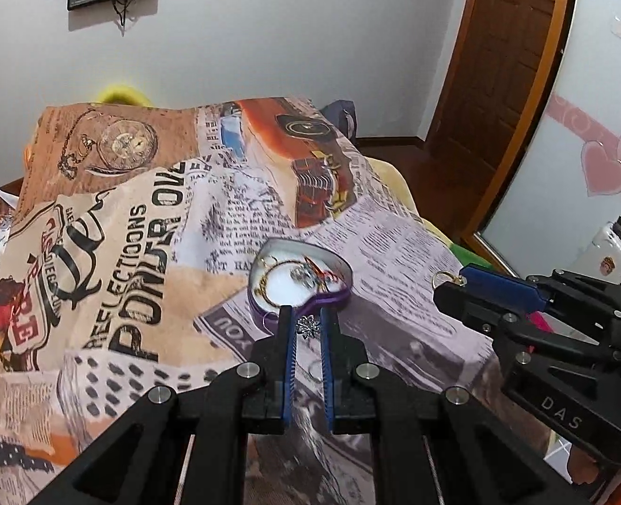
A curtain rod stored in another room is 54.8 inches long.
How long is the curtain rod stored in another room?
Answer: 54.8 inches
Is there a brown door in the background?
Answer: Yes, there is a brown door in the background.
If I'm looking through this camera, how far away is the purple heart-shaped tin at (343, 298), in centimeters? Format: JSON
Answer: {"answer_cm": 26.4}
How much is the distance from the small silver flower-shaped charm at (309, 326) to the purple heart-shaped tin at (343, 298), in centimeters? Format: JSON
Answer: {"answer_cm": 4.0}
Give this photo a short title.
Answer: Gripper reaching toward jewellery on printed fabric
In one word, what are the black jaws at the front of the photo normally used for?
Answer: Gripping
